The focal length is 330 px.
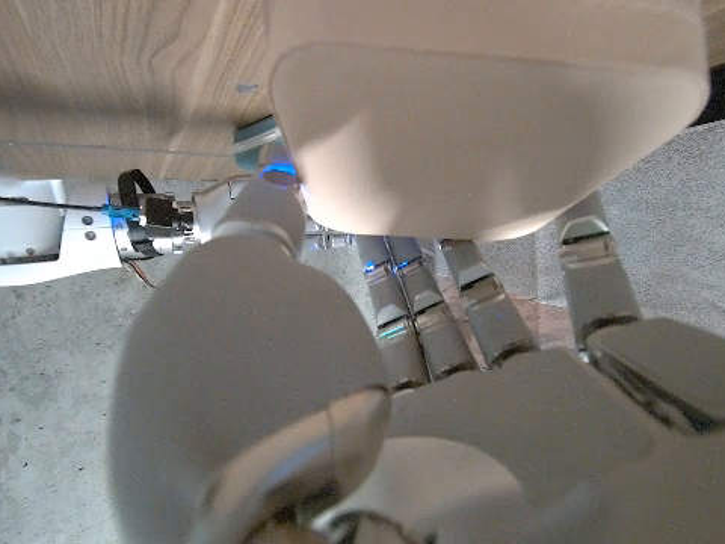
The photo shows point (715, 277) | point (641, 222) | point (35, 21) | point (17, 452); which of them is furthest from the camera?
point (17, 452)

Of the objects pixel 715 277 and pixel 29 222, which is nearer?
pixel 29 222

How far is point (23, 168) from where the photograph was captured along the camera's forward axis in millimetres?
557

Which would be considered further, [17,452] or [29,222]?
[17,452]

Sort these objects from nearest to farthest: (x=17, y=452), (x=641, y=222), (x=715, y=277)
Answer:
(x=715, y=277) < (x=641, y=222) < (x=17, y=452)

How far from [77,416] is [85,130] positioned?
0.522 metres

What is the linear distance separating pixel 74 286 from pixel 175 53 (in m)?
0.583

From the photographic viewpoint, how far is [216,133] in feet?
1.536

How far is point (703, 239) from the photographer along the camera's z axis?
1.205 ft

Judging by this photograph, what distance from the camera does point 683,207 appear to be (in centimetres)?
37.8

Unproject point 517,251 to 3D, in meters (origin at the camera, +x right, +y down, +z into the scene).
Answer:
(0.260, -0.031, 0.555)

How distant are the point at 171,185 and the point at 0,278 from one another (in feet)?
1.407

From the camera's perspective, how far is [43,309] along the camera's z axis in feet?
2.078

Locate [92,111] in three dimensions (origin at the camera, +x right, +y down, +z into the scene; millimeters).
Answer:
(-283, -155, 370)

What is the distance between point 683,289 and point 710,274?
28 mm

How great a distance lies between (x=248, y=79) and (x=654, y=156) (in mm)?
465

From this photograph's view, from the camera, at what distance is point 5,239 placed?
314mm

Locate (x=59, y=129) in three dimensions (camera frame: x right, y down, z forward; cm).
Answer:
(-35.5, -15.3, 41.2)

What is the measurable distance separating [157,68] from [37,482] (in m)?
0.749

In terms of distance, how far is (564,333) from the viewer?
1.658ft

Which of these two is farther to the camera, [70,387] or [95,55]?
[70,387]

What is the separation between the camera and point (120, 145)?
0.482 m

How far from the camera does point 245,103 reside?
377 millimetres
